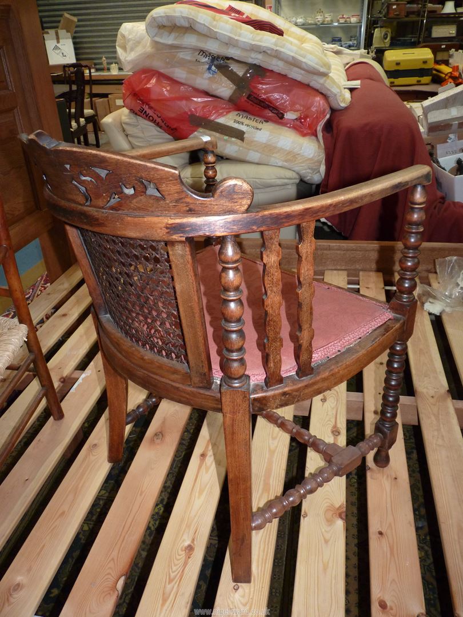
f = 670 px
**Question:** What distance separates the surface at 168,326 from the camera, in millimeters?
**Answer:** 1157

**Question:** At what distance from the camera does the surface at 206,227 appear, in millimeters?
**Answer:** 1021

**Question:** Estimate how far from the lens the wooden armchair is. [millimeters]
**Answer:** 1065

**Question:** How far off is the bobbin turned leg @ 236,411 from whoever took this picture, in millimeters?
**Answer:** 1130

